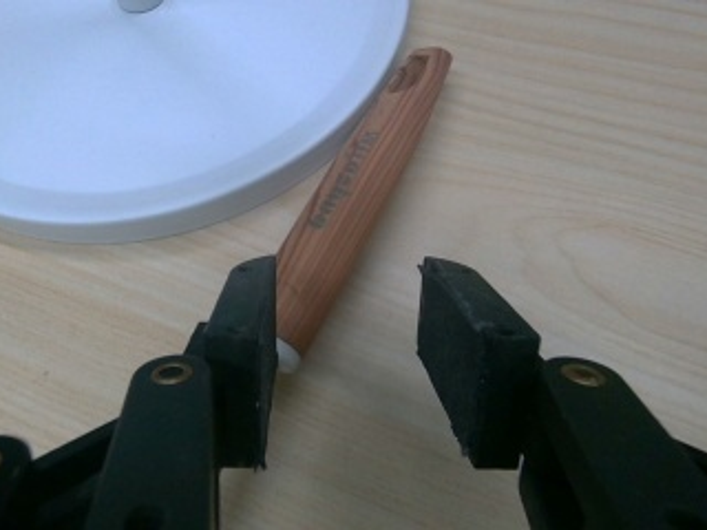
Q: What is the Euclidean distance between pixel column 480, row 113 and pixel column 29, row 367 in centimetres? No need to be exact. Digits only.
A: 17
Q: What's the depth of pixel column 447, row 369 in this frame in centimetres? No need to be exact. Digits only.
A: 9
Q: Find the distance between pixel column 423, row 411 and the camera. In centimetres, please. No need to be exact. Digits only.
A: 13
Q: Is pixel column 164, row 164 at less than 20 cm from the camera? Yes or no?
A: yes
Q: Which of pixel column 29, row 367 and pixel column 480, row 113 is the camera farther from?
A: pixel column 480, row 113
